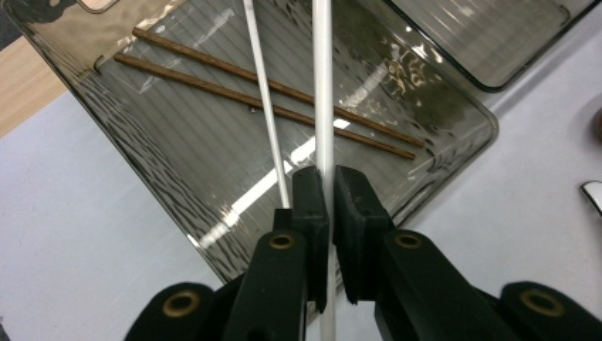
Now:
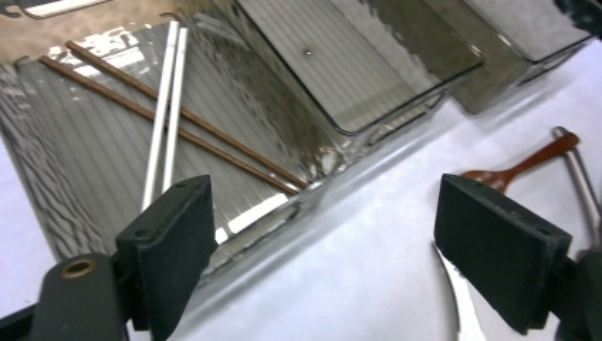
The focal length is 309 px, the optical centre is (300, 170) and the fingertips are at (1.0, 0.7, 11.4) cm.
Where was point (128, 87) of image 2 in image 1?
[206, 67]
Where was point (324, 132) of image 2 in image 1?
[457, 88]
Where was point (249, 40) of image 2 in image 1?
out of view
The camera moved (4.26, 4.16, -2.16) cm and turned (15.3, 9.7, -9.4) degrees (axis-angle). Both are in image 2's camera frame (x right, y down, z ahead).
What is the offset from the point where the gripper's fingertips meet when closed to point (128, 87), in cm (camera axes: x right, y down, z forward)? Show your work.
Same point in image 1: (206, 67)
Lens distortion: small
Corrected for the turn = (206, 67) rotated by (-15.3, -9.7, 9.4) degrees = (165, 131)
Shift in y = 131 - 87 = 44 px
Pixels from centre = 131 - 170 = -39 px
Depth = (focal length * move down - pixels from centre * move ahead) / shift = (309 * 4.16 - (-39) * (-2.16)) / 44 = (1285.44 - 84.24) / 44 = 1201.2 / 44 = 27.3 cm
Right of the camera ~ -15.4 cm
Down from the camera ~ -7.4 cm
Offset = (right, down, depth) - fingertips = (-15.4, -7.4, 27.3) - (1.0, 0.7, 11.4) = (-16.4, -8.1, 15.9) cm
Would the fingertips close on that exact spot? no
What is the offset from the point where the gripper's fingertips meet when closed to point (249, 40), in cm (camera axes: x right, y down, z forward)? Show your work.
Same point in image 1: out of view, so can't triangulate
Estimated depth ~ 24.0 cm
Right of the camera = (x - centre x) * depth / focal length = (249 - 300) * 24.0 / 309 = -4.0 cm
Down from the camera = (y - centre y) * depth / focal length = (40 - 170) * 24.0 / 309 = -10.1 cm
Offset = (right, down, depth) - fingertips = (-4.0, -10.1, 24.0) - (1.0, 0.7, 11.4) = (-5.0, -10.8, 12.6) cm
Would the fingertips close on that exact spot? no
